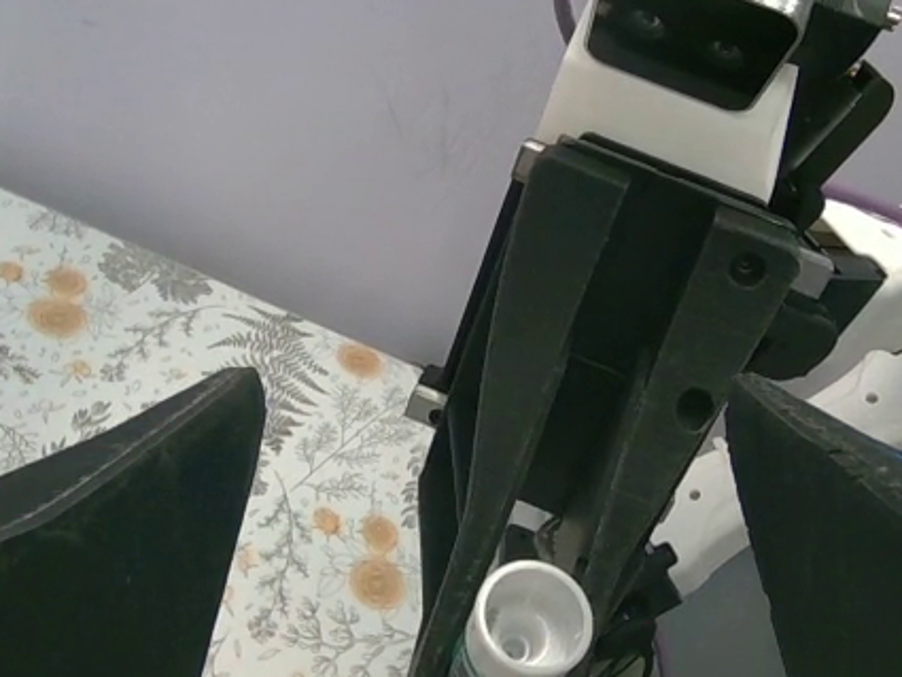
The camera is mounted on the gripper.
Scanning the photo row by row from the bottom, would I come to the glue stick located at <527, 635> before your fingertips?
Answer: Yes
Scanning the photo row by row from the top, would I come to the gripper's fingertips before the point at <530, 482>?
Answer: Yes
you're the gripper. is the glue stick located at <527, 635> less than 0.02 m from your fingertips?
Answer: No
